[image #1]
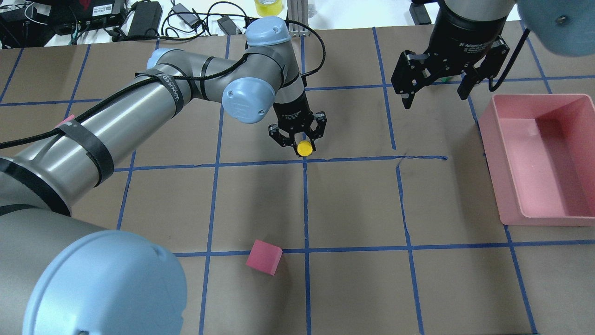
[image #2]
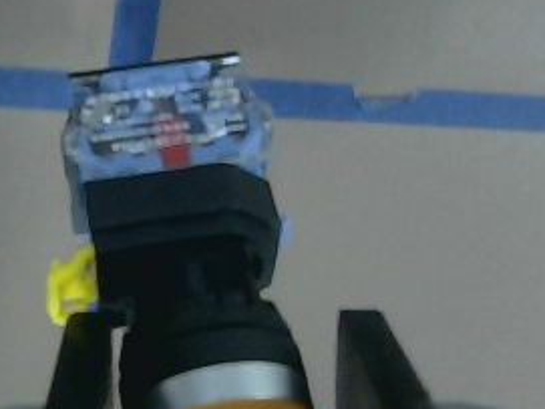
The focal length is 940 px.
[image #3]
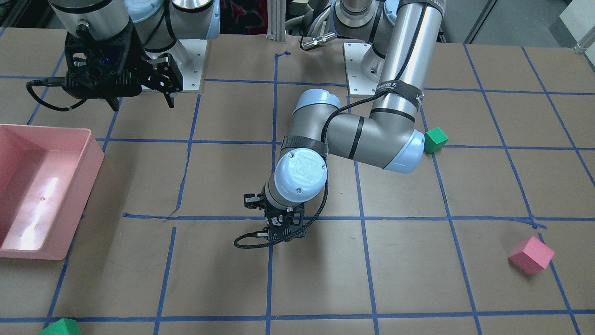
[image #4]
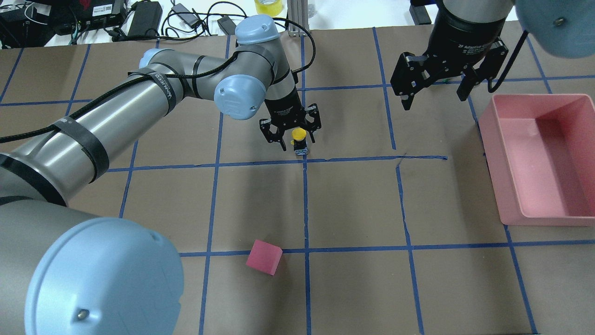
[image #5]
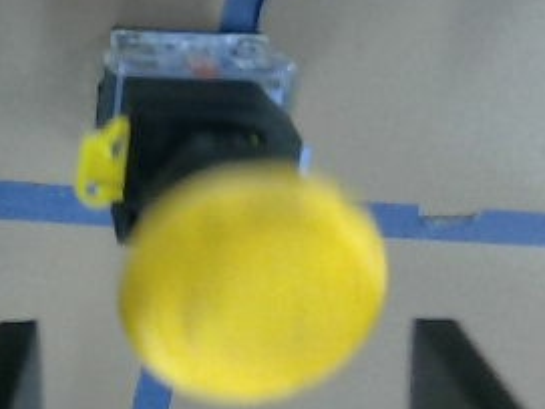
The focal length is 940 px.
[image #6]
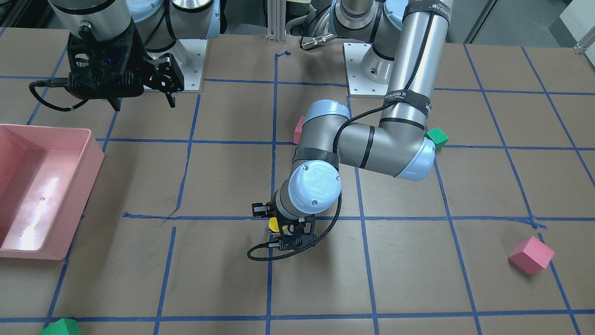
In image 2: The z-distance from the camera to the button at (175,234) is 149 millimeters.
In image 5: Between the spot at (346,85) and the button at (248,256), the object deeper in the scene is the spot at (346,85).
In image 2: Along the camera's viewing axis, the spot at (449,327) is 275 millimeters out.
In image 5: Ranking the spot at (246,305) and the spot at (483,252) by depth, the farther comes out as the spot at (483,252).
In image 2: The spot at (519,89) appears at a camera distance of 235 millimeters.
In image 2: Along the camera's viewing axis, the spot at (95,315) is 150 millimeters out.
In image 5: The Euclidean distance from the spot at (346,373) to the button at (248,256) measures 133 millimeters.
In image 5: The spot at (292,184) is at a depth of 133 millimeters.
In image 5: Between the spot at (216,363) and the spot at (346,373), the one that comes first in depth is the spot at (216,363).
